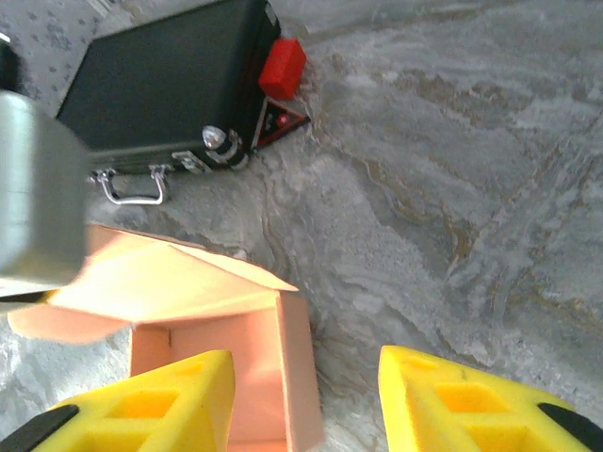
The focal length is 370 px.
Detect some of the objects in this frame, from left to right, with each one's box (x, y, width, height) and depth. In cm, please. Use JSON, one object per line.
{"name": "open cardboard box", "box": [8, 226, 315, 226], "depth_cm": 26.7}
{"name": "black briefcase", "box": [57, 0, 224, 204], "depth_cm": 38.8}
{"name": "red black triangular object", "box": [255, 98, 56, 51], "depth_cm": 39.6}
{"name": "red block", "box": [259, 39, 48, 61], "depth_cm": 38.8}

